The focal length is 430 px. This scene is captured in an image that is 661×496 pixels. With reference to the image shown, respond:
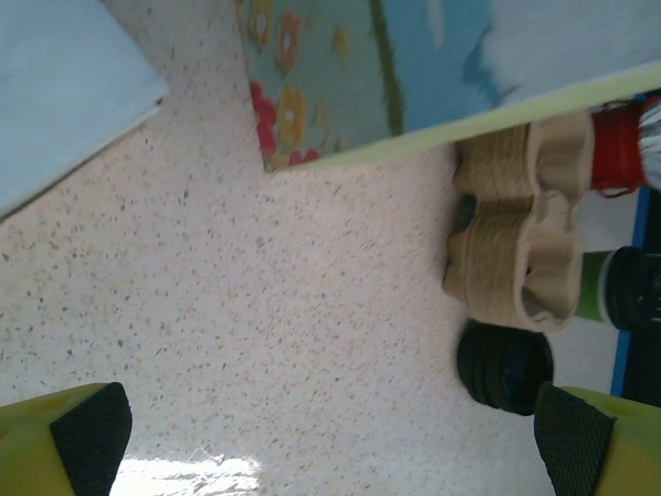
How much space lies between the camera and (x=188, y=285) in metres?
0.291

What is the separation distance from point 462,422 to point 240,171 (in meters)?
0.355

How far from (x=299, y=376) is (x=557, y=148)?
328 mm

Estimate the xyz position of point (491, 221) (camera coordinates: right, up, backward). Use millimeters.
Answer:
(143, 23, -378)

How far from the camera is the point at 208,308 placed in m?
0.299

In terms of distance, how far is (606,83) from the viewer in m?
0.139

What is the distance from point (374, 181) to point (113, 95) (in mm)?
231

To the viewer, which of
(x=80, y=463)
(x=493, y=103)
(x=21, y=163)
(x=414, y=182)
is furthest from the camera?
(x=414, y=182)

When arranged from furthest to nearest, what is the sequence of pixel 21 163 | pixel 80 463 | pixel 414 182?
pixel 414 182 → pixel 21 163 → pixel 80 463

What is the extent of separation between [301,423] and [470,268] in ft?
0.635

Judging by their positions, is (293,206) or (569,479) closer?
(569,479)

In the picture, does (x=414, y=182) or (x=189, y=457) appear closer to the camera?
(x=189, y=457)

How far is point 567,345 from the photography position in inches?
23.15

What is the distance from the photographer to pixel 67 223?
0.249m

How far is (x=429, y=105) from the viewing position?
18.6 centimetres

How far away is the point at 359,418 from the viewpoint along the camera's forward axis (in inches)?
14.91

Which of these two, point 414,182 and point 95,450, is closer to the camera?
point 95,450

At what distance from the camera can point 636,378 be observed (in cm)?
70.2

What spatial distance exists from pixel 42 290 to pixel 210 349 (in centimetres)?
11.1

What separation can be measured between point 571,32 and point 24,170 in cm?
22.2

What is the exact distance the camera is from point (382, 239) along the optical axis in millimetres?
391

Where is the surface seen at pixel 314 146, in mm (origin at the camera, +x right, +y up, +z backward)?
(-10, 63, -264)

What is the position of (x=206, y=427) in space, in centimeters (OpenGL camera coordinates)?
(-8.8, -12.7, -29.9)
